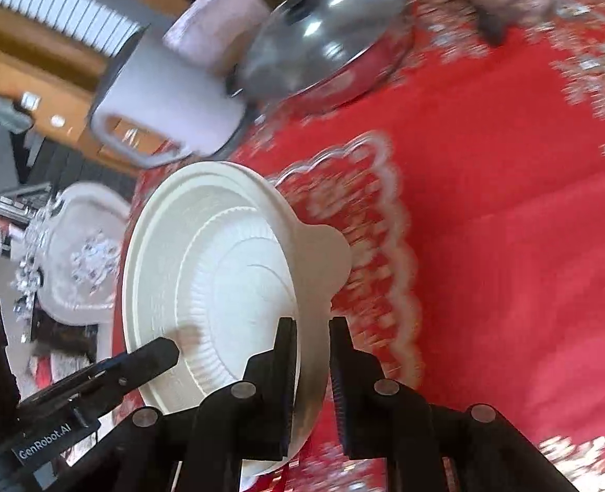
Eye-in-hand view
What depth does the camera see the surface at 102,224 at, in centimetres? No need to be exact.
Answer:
About 93 cm
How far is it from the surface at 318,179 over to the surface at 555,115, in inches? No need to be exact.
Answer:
About 11 in
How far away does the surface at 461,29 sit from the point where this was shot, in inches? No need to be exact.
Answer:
About 11 in
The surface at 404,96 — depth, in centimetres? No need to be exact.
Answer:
About 32 cm
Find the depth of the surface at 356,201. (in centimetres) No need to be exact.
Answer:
About 33 cm
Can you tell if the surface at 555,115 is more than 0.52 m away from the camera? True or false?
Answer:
False
